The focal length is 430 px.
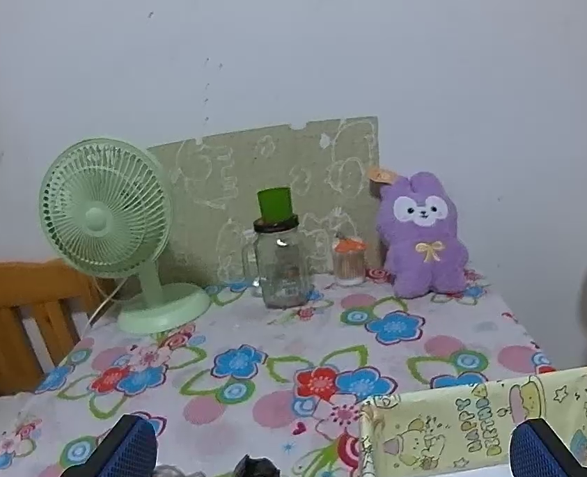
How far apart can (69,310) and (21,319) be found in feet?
0.531

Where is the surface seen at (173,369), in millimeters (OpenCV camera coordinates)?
(-165, 173, 549)

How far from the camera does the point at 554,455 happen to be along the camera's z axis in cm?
7.7

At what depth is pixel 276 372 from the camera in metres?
0.509

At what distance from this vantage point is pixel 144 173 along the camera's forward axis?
1.871 feet

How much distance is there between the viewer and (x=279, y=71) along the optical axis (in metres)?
0.717

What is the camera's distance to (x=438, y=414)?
28.4cm

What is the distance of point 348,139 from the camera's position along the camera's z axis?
29.35 inches

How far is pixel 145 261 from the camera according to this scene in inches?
24.58

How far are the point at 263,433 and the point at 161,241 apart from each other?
33.3 centimetres

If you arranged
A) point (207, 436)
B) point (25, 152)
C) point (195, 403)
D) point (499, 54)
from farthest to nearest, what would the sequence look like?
point (25, 152) > point (499, 54) > point (195, 403) > point (207, 436)

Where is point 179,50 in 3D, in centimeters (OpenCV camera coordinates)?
(-20.9, -34.6, 71.4)

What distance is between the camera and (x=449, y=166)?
741 millimetres

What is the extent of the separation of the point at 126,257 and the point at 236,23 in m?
0.441

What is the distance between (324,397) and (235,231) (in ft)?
1.406

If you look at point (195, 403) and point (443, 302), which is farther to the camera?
point (443, 302)

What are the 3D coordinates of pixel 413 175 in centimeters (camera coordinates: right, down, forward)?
(21.1, -11.5, 74.0)

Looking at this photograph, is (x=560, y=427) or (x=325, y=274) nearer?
(x=560, y=427)

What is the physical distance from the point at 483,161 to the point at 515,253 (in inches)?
7.91

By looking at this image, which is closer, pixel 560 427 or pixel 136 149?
pixel 560 427

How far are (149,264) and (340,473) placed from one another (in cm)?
43.1

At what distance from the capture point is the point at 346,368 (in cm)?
49.8

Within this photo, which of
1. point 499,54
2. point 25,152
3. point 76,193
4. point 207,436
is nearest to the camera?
point 207,436
